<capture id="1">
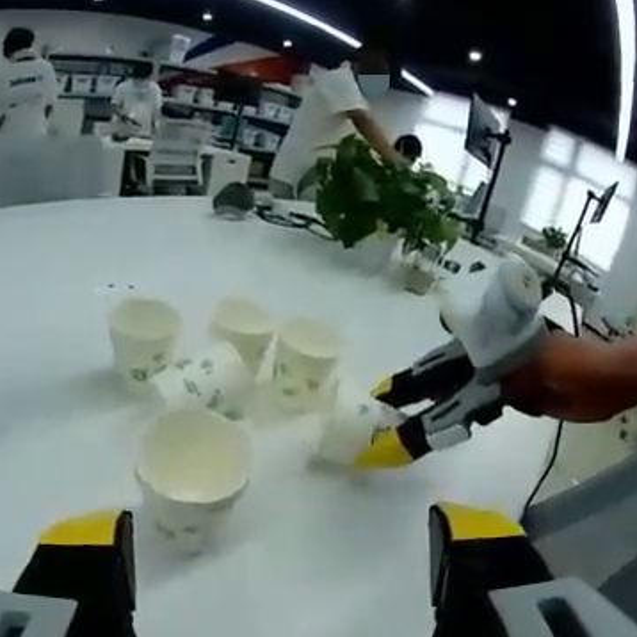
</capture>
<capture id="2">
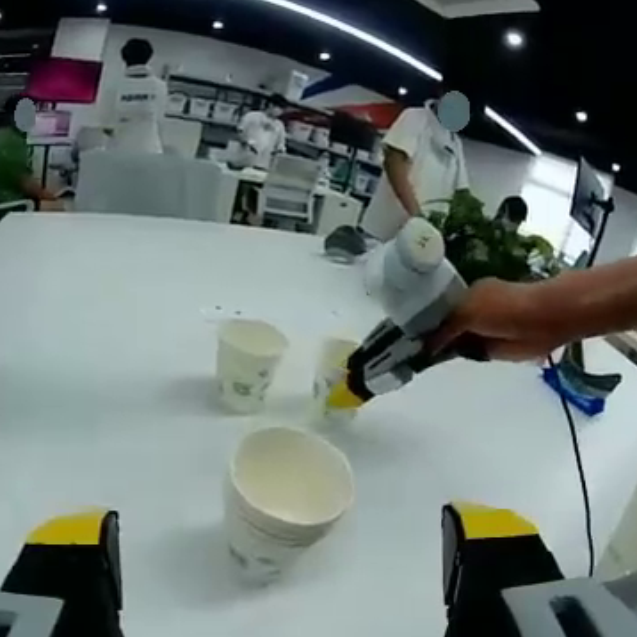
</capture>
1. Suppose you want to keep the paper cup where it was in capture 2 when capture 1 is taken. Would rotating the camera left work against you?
no
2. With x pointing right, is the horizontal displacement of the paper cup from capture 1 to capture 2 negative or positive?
positive
